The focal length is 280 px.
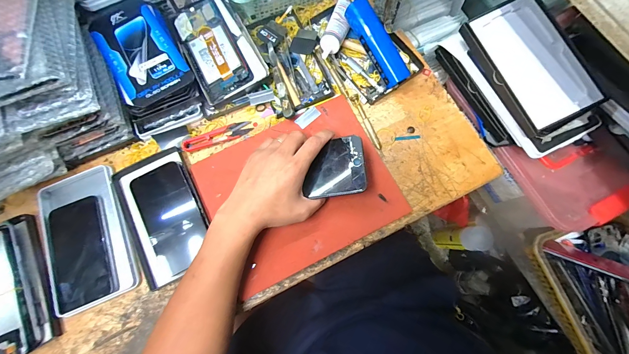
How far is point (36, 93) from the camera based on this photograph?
0.301 metres

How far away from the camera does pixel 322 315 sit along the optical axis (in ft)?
1.617

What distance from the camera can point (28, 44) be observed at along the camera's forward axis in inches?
11.50

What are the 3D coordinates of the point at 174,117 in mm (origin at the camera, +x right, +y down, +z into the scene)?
(-209, -90, 417)

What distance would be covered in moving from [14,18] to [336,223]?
0.426m

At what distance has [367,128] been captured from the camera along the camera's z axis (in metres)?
0.420

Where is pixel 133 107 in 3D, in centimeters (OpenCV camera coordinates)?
(-24.5, -9.4, 37.9)

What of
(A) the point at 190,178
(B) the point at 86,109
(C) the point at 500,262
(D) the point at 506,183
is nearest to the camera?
(B) the point at 86,109

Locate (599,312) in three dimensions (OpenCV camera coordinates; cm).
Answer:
(44.2, 21.0, 43.3)

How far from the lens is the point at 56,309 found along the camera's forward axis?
0.337 meters

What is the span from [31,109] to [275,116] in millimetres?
280

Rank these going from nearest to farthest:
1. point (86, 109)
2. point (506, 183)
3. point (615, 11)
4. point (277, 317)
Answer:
point (615, 11), point (86, 109), point (506, 183), point (277, 317)

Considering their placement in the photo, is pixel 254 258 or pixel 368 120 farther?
pixel 368 120

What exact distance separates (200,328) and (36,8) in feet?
1.291

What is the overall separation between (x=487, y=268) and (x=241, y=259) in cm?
79.4

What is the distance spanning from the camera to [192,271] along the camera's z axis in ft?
1.028

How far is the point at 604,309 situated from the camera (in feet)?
1.421

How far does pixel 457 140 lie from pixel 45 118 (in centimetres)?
52.6

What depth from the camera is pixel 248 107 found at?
16.97 inches

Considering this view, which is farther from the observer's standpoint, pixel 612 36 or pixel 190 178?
pixel 190 178

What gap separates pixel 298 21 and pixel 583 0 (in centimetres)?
36.2

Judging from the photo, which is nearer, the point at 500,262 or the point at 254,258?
the point at 254,258

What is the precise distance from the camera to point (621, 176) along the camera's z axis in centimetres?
42.2
